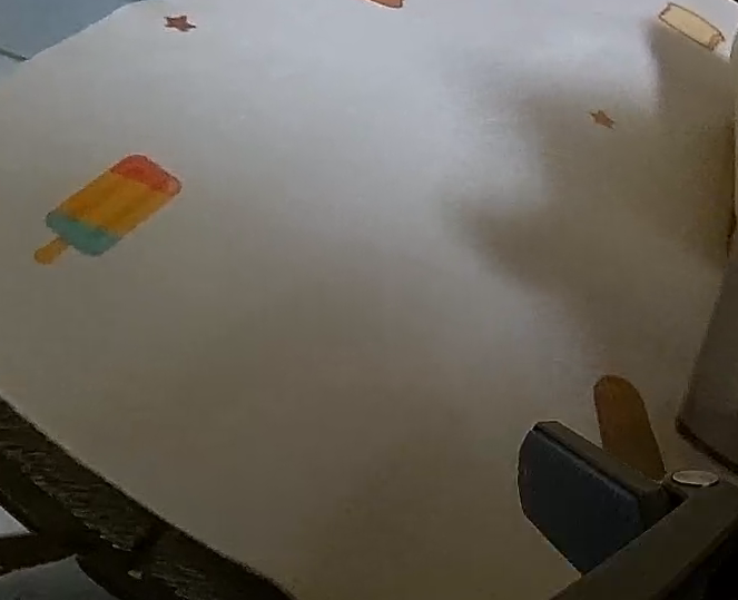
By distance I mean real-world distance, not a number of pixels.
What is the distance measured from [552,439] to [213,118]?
182 mm

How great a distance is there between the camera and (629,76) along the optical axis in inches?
14.92

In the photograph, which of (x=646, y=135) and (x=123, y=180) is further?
(x=646, y=135)

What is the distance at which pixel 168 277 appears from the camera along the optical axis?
0.23m

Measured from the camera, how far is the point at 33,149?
24.0 centimetres

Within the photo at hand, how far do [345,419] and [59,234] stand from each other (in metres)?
0.10

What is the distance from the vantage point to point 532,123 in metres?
0.33

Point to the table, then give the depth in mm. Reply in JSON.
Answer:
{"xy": [265, 174], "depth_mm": 264}

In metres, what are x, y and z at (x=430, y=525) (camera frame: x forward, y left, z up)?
(0.200, -0.016, -0.055)

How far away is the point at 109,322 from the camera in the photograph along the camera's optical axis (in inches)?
8.25

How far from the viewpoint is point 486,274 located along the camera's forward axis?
10.28 inches

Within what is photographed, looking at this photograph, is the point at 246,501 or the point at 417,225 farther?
the point at 417,225

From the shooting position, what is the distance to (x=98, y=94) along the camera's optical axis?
0.871ft

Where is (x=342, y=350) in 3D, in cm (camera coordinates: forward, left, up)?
(22.6, 0.7, -1.4)

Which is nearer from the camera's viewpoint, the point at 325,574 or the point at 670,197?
the point at 325,574

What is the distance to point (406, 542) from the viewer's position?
195 mm

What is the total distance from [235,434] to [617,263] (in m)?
0.15

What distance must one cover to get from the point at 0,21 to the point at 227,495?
964 millimetres
